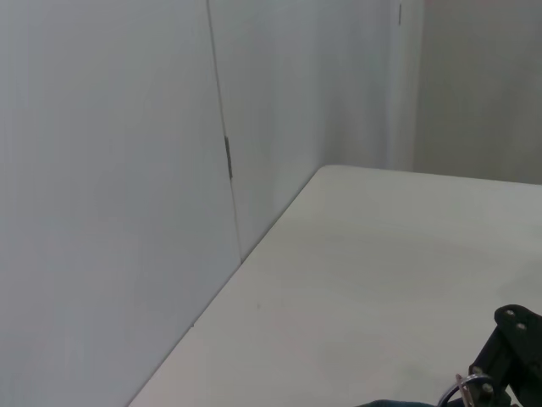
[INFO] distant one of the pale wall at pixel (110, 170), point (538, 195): Point (538, 195)
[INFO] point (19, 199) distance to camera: 11 in
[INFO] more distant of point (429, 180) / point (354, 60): Point (354, 60)
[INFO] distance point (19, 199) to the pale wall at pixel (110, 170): 3 in
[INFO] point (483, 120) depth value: 58 in
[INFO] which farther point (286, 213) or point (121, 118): Point (286, 213)
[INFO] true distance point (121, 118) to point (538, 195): 21 in
